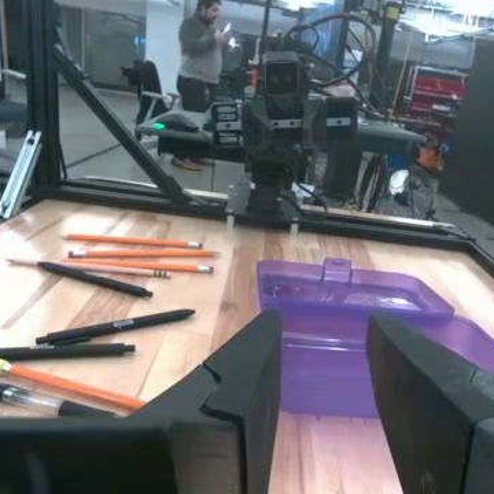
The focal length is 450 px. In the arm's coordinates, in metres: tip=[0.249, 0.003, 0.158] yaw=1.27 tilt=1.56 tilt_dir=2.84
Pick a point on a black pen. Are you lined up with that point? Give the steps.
Black pen: pixel (67, 336)
Where the gripper would land if lowered vertically: below the image
Error right in the image ≈ -0.169 m
Error up in the image ≈ 0.237 m
Image right, in the arm's axes = (cos(yaw), sin(yaw)) = (cos(1.27), sin(1.27)) = (0.296, 0.955)
Image up, in the arm's axes = (-sin(yaw), cos(yaw)) = (-0.955, 0.296)
Move = error right × image right + error up × image up = -0.169 × (0.296, 0.955) + 0.237 × (-0.955, 0.296) = (-0.276, -0.091) m
Goal = tip + move = (0.249, 0.003) + (-0.276, -0.091) = (-0.027, -0.088) m
Distance to move = √((-0.276)² + (-0.091)²) = 0.291 m
Lined up (within 0.02 m)? 0.291 ≥ 0.02, so no
